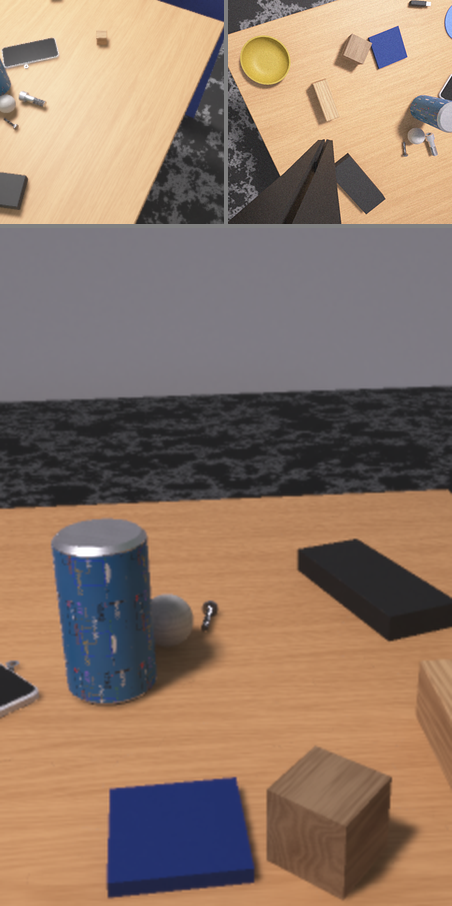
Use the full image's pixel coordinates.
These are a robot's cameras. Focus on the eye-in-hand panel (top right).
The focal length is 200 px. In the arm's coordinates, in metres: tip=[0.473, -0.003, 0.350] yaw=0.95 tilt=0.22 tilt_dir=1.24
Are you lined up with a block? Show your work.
Block: at (326, 99)
Spot straight below the gripper: (316, 96)
Error right in the image ≈ 0.021 m
Error up in the image ≈ -0.001 m
Image right, in the arm's axes = (cos(yaw), sin(yaw)) = (cos(0.95), sin(0.95)) = (0.582, 0.813)
Image up, in the arm's axes = (-sin(yaw), cos(yaw)) = (-0.813, 0.582)
Move = error right × image right + error up × image up = 0.021 × (0.582, 0.813) + (-0.001) × (-0.813, 0.582) = (0.013, 0.016) m
New position = tip + move = (0.473, -0.003) + (0.013, 0.016) = (0.486, 0.013) m
Length of the move = √(0.013² + 0.016²) = 0.021 m
Lined up (within 0.02 m)? 0.021 ≥ 0.02, so no
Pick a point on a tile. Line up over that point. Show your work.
Tile: at (387, 47)
Spot straight below the gripper: (316, 96)
Error right in the image ≈ 0.169 m
Error up in the image ≈ 0.114 m
Image right, in the arm's axes = (cos(yaw), sin(yaw)) = (cos(0.95), sin(0.95)) = (0.582, 0.813)
Image up, in the arm's axes = (-sin(yaw), cos(yaw)) = (-0.813, 0.582)
Move = error right × image right + error up × image up = 0.169 × (0.582, 0.813) + 0.114 × (-0.813, 0.582) = (0.006, 0.204) m
New position = tip + move = (0.473, -0.003) + (0.006, 0.204) = (0.479, 0.201) m
Length of the move = √(0.006² + 0.204²) = 0.204 m
Already lined up (within 0.02 m)? 0.204 ≥ 0.02, so no
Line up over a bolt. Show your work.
Bolt: at (404, 153)
Spot straight below the gripper: (316, 96)
Error right in the image ≈ 0.230 m
Error up in the image ≈ -0.155 m
Image right, in the arm's axes = (cos(yaw), sin(yaw)) = (cos(0.95), sin(0.95)) = (0.582, 0.813)
Image up, in the arm's axes = (-sin(yaw), cos(yaw)) = (-0.813, 0.582)
Move = error right × image right + error up × image up = 0.230 × (0.582, 0.813) + (-0.155) × (-0.813, 0.582) = (0.260, 0.097) m
New position = tip + move = (0.473, -0.003) + (0.260, 0.097) = (0.733, 0.094) m
Length of the move = √(0.260² + 0.097²) = 0.278 m
Already lined up (within 0.02 m)? 0.278 ≥ 0.02, so no
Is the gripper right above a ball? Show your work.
Ball: at (416, 135)
Spot straight below the gripper: (316, 96)
Error right in the image ≈ 0.243 m
Error up in the image ≈ -0.097 m
Image right, in the arm's axes = (cos(yaw), sin(yaw)) = (cos(0.95), sin(0.95)) = (0.582, 0.813)
Image up, in the arm's axes = (-sin(yaw), cos(yaw)) = (-0.813, 0.582)
Move = error right × image right + error up × image up = 0.243 × (0.582, 0.813) + (-0.097) × (-0.813, 0.582) = (0.220, 0.141) m
New position = tip + move = (0.473, -0.003) + (0.220, 0.141) = (0.693, 0.138) m
Length of the move = √(0.220² + 0.141²) = 0.261 m
Lined up (within 0.02 m)? 0.261 ≥ 0.02, so no
